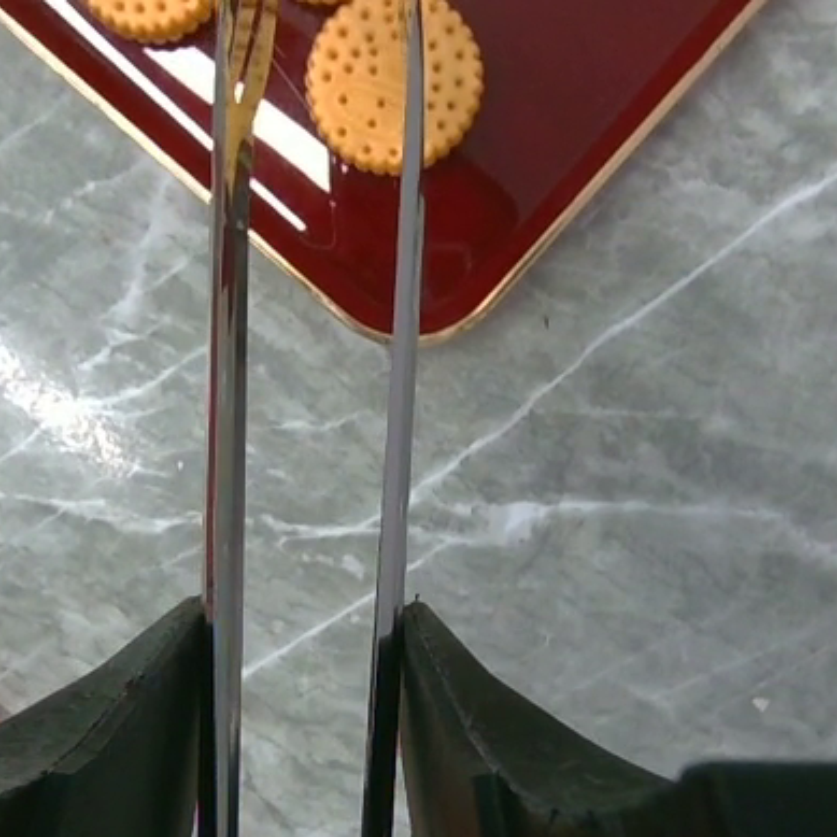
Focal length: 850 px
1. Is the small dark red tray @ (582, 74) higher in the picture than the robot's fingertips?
Yep.
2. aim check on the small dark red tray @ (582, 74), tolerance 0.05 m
Nope.
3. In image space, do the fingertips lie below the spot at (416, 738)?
Nope.
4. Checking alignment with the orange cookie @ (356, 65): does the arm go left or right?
right
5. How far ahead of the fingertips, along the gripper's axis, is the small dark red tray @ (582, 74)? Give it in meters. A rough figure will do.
0.16
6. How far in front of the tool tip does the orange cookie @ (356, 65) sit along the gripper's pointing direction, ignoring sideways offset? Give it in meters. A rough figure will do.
0.16
